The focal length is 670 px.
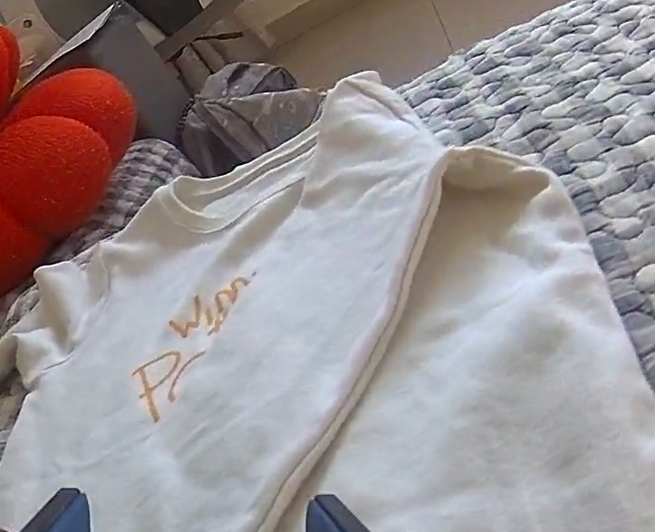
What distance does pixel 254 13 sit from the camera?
2226mm

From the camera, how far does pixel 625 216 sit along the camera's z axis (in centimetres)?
25.7

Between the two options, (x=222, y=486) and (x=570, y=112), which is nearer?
(x=222, y=486)

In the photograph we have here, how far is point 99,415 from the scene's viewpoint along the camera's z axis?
0.350 metres

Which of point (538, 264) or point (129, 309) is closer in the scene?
point (538, 264)

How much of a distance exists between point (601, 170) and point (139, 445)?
248 millimetres

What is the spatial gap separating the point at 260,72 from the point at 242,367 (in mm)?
807

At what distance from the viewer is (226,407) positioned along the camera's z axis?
0.279 meters

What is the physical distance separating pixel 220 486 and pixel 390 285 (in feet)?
0.351

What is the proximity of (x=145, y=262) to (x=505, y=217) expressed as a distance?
0.898 ft

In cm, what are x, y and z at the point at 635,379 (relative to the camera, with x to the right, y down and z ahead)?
(9.7, 3.2, 19.1)

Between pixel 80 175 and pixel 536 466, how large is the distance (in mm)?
553

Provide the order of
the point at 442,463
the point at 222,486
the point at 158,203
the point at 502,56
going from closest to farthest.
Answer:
the point at 442,463, the point at 222,486, the point at 502,56, the point at 158,203

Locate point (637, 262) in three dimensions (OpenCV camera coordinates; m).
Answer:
(0.118, -0.004, 0.236)

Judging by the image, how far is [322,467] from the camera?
0.229 metres

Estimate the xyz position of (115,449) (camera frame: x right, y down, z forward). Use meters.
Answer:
(-0.104, 0.090, 0.313)

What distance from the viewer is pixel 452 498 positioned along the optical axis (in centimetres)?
19.5

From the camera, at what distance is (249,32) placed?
2.175 m

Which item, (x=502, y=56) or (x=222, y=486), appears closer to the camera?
(x=222, y=486)

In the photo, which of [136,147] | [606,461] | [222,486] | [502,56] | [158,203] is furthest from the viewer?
[136,147]

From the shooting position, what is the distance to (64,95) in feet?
2.229

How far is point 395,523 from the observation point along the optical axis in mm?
197

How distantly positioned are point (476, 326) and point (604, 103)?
160 mm
